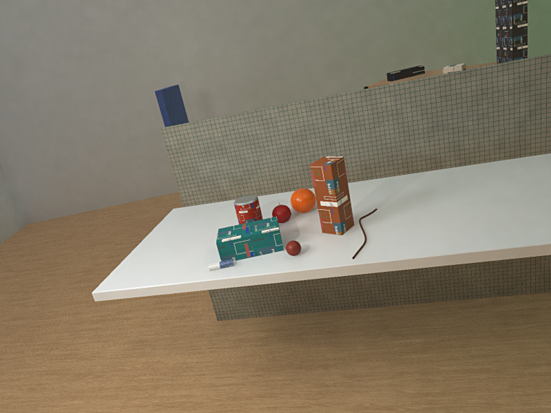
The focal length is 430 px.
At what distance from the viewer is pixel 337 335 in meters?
1.757

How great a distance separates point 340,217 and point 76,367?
4.839ft

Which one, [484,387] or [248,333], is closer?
[484,387]

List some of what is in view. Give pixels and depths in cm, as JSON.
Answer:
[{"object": "ball", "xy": [293, 248], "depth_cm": 109.3}, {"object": "box", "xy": [332, 195], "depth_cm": 113.7}, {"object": "can", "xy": [248, 209], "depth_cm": 125.4}]

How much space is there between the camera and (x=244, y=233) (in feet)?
3.790

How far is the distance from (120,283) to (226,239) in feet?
1.053

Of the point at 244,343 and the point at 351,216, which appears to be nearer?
the point at 351,216

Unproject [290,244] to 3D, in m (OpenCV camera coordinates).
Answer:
(0.038, 0.096, 1.100)

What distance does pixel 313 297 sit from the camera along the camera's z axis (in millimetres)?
1908

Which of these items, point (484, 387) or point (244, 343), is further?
point (244, 343)

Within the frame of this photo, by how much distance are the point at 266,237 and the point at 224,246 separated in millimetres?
112

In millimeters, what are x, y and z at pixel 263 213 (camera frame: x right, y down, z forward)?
(-41, 22, 1458)

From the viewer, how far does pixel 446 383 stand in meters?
1.418

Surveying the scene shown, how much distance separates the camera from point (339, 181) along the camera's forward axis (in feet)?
3.745

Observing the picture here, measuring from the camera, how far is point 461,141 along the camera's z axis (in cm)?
157.1

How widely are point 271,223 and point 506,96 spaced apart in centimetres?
97.0

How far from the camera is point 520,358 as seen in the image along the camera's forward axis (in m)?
1.454

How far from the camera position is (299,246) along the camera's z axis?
3.619ft
